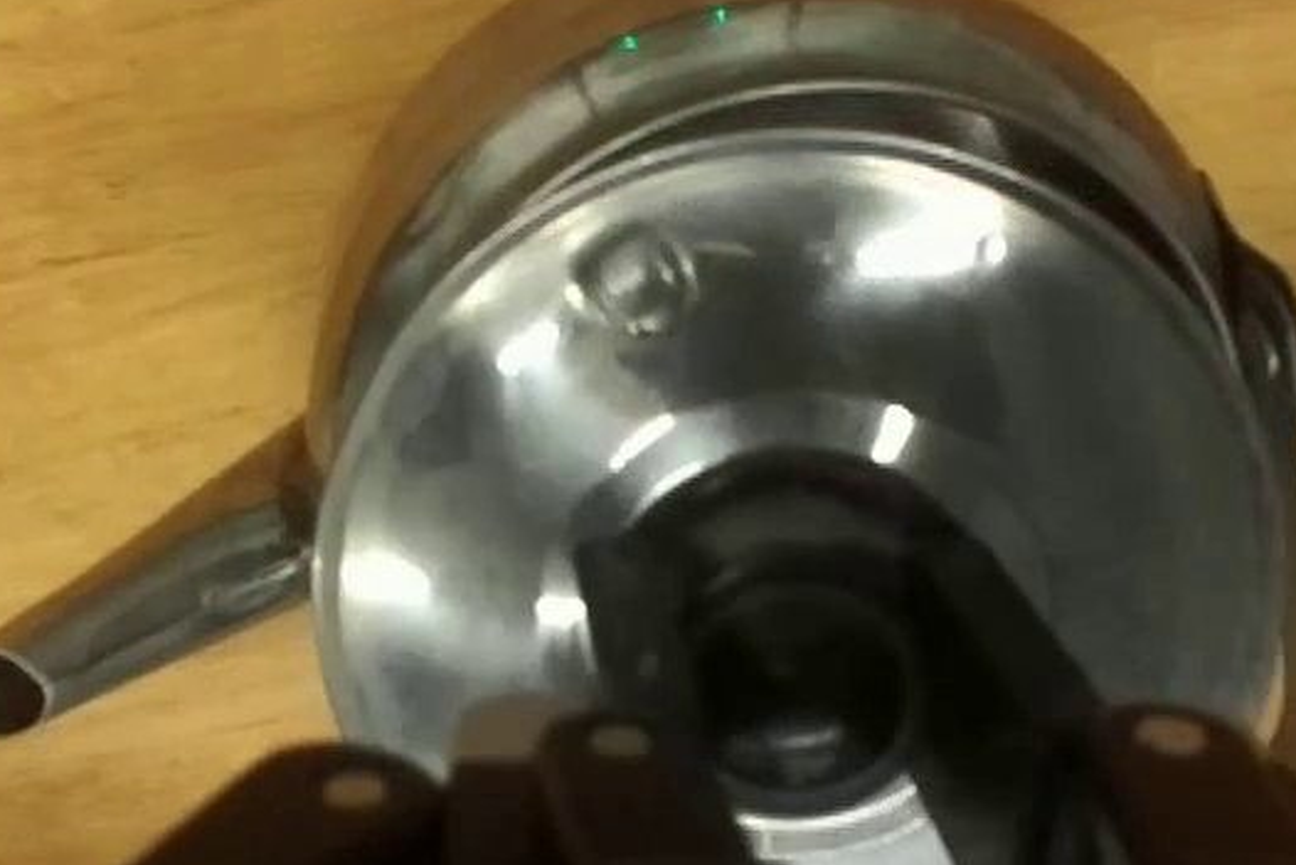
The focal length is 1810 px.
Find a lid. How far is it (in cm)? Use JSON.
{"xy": [846, 294], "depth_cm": 15.9}
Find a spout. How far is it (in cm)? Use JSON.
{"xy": [200, 577], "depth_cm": 19.4}
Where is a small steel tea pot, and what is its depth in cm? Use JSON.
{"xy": [782, 215], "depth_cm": 15.8}
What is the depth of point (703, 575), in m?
0.156
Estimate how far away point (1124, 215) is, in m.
0.161
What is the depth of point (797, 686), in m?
0.155
